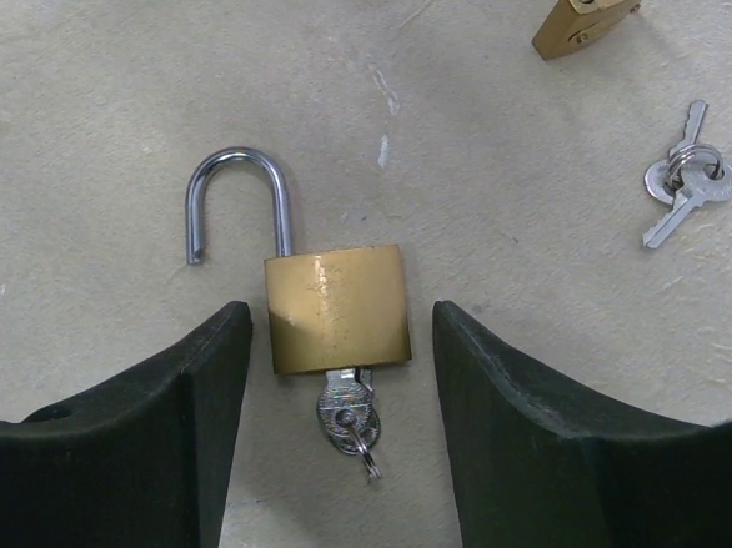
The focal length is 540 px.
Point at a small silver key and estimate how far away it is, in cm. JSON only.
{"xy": [701, 191], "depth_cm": 15.6}
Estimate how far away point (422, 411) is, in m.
0.152
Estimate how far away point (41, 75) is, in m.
0.165
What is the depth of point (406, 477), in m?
0.150
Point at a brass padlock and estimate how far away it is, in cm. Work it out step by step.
Location: (337, 288)
Opposite edges: (271, 335), (383, 246)
Span in pixels = √((383 - 271)² + (335 - 246)²) = 143 px
Real span ≈ 3.8 cm
Depth = focal length · real span / span in pixels = 540 · 3.8 / 143 = 14.3 cm
